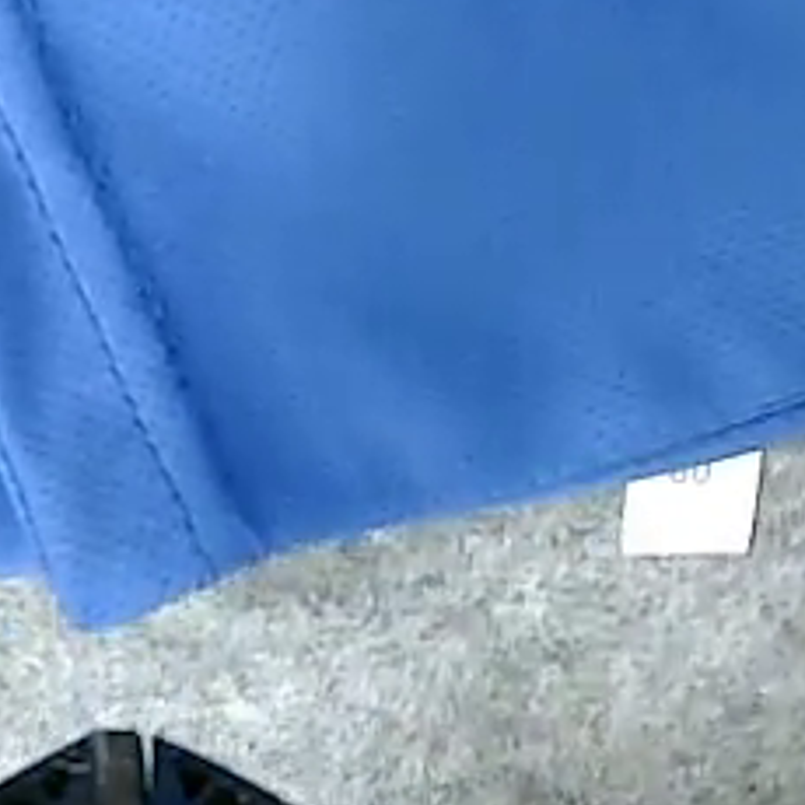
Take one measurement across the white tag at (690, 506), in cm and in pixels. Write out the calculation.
Physical span ≈ 1.4 cm
Endpoints: (626, 509), (759, 503)
Apparent span = √((759 − 626)² + (509 − 503)²) = 133 px
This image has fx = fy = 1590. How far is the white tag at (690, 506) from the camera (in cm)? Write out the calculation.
Distance = focal length × physical span / apparent span = 1590 × 1.4 / 133 = 16.7 cm
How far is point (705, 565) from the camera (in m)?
0.175
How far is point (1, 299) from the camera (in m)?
0.161
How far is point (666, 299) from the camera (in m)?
0.162
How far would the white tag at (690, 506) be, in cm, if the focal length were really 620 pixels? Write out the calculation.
Distance = focal length × physical span / apparent span = 620 × 1.4 / 133 = 6.5 cm
